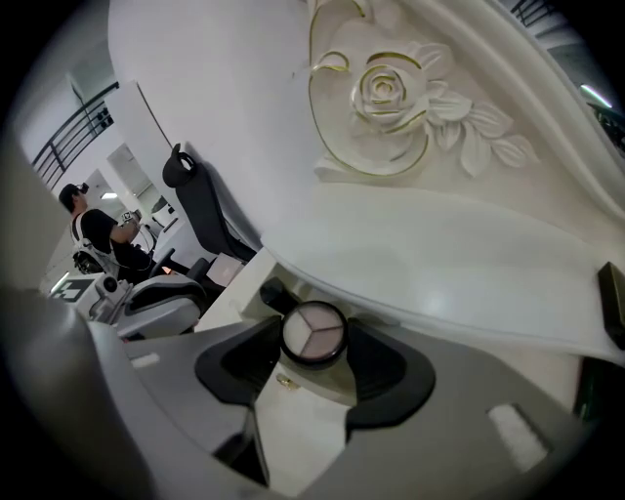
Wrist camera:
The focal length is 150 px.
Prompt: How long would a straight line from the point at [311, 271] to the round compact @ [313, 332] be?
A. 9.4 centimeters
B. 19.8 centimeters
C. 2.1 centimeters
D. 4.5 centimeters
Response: D. 4.5 centimeters

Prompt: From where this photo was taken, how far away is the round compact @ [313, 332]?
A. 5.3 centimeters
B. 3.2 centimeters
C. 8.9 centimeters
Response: C. 8.9 centimeters

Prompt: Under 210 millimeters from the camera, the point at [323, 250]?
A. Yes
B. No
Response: A. Yes

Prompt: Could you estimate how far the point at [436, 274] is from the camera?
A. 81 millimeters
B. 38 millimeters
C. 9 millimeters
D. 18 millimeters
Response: A. 81 millimeters

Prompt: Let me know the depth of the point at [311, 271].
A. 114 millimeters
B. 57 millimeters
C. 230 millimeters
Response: A. 114 millimeters

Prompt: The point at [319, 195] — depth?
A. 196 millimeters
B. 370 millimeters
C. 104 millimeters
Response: A. 196 millimeters

